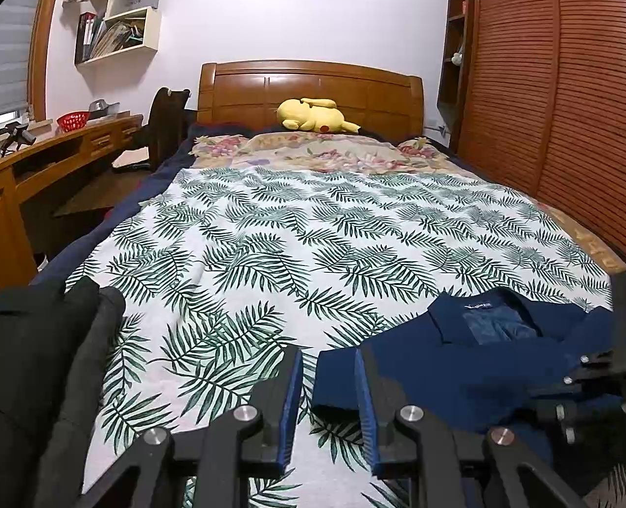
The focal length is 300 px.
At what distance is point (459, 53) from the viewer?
1406 mm

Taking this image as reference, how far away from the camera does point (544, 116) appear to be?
2.946 feet

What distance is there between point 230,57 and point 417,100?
49.94 inches

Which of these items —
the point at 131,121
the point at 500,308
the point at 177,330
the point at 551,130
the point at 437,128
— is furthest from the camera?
the point at 437,128

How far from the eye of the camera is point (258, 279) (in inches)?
16.09

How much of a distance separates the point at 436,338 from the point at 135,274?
453 millimetres

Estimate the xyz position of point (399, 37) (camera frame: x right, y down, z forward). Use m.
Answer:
(0.557, -1.512, 1.621)

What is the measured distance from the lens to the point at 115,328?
0.977ft

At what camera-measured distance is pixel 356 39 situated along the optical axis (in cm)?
161.8

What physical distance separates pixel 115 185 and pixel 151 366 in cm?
119.4

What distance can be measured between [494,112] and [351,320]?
1.494 meters

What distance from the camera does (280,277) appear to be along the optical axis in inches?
17.18

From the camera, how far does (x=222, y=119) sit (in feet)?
5.388

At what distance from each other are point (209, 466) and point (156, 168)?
1.294 m

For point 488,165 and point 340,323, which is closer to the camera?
point 340,323

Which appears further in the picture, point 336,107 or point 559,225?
point 336,107

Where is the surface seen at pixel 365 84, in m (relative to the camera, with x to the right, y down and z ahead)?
(0.319, -1.104, 1.708)

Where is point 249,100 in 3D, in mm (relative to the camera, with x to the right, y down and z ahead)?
(-395, -939, 1637)

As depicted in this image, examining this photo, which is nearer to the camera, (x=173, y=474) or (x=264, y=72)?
(x=173, y=474)

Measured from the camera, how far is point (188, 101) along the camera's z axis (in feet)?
5.366

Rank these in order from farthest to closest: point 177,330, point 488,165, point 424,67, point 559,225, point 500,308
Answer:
1. point 424,67
2. point 488,165
3. point 559,225
4. point 500,308
5. point 177,330

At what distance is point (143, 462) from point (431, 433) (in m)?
0.076

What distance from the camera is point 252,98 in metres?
1.637
